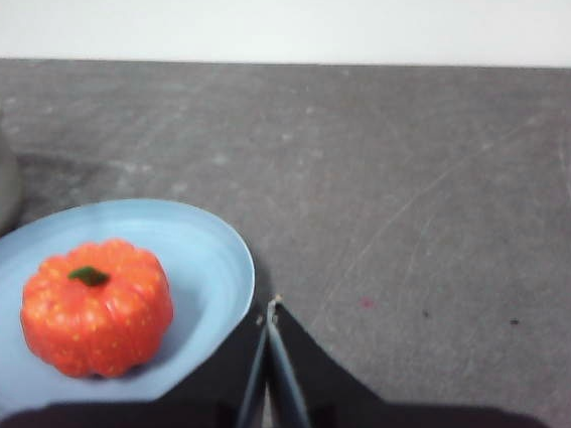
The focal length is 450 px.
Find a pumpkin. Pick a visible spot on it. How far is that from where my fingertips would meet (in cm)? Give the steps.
Where the fingertips would meet: at (267, 314), depth ≈ 13.4 cm
Pumpkin: at (97, 304), depth ≈ 23.2 cm
Forward = object depth − fingertip depth = 23.2 − 13.4 = 9.8 cm
Right of the fingertips ≈ -8.7 cm
Down from the fingertips ≈ 1.4 cm
Distance = √(forward² + right² + down²) = √(9.8² + (-8.7)² + 1.4²) = 13.2 cm
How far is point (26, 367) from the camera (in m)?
0.266
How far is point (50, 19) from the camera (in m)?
0.761
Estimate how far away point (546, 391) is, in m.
0.243
